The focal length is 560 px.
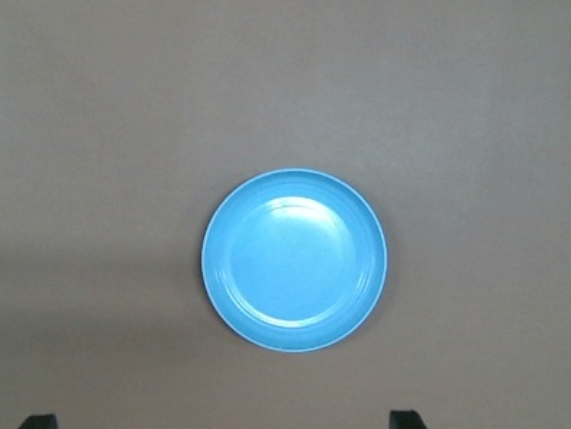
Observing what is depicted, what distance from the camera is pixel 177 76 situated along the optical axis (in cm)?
60.8

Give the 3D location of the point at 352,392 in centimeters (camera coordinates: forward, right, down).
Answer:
(63.4, 7.5, 20.0)

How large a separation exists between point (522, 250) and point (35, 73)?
1.880 ft

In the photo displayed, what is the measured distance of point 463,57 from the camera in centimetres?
62.3

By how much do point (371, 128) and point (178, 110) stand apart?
0.697 ft

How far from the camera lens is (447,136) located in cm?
62.6

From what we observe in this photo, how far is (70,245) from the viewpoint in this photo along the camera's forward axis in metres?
0.611

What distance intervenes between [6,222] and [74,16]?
0.781ft

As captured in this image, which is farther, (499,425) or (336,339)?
(499,425)

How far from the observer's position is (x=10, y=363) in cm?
61.4

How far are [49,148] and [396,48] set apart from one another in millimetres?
396

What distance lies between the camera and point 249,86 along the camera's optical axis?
613 millimetres

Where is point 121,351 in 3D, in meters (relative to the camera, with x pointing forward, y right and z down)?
(0.619, -0.184, 0.153)

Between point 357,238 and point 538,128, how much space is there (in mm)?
236

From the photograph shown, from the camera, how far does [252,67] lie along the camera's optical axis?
61.2 cm

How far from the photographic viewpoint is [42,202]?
1.992ft

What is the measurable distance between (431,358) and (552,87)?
330 millimetres

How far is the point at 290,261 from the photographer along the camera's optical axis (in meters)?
0.619

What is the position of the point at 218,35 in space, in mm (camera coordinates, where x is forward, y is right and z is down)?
(609, -74, -195)
